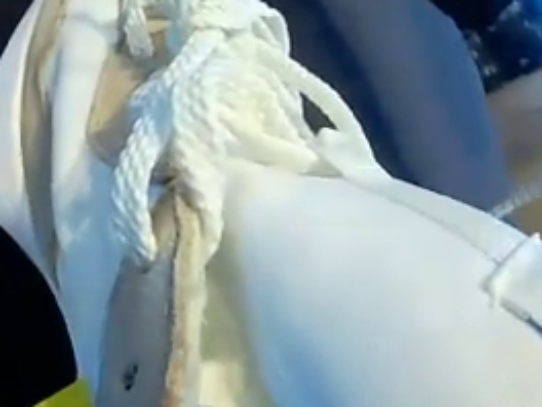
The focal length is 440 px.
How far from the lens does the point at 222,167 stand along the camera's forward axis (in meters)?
0.079

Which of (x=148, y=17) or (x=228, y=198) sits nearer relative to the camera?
(x=228, y=198)

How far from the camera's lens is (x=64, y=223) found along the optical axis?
8.7 cm

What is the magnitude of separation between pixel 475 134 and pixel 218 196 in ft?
2.132

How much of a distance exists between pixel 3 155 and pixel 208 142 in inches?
2.67

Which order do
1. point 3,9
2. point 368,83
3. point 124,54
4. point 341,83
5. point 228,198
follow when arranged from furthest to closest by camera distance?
point 368,83, point 341,83, point 3,9, point 124,54, point 228,198

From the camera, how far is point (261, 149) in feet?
0.284

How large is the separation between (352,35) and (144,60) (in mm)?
385

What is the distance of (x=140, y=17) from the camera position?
0.327 ft

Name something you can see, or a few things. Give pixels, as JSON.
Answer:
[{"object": "shoe", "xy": [288, 299]}]

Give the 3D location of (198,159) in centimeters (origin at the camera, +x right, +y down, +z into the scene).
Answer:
(-1.3, -0.8, 7.6)

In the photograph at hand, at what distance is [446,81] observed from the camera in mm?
599

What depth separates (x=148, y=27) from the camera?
9.9 cm

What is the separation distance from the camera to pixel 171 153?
0.247 feet

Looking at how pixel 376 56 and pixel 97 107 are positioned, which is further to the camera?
pixel 376 56

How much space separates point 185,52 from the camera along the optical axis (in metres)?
0.087

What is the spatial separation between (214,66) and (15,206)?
69 mm

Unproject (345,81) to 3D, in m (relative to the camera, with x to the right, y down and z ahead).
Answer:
(0.075, -0.110, 0.393)
